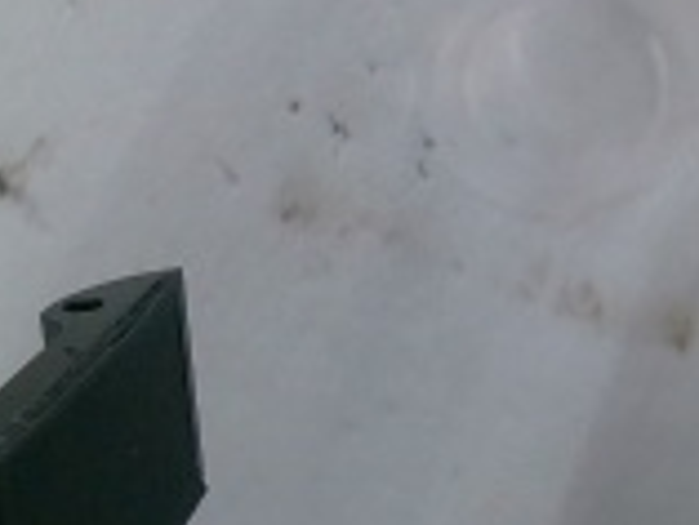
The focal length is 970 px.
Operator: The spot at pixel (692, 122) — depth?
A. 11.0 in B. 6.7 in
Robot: B.
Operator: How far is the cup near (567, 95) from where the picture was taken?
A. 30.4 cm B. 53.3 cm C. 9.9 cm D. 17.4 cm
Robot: D.
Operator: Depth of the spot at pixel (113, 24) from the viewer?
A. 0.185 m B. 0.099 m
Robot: A.
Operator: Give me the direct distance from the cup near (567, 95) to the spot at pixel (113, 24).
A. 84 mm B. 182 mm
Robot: A.
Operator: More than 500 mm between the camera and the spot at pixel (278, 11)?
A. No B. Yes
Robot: A.
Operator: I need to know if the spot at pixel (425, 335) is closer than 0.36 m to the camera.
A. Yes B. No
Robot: A.
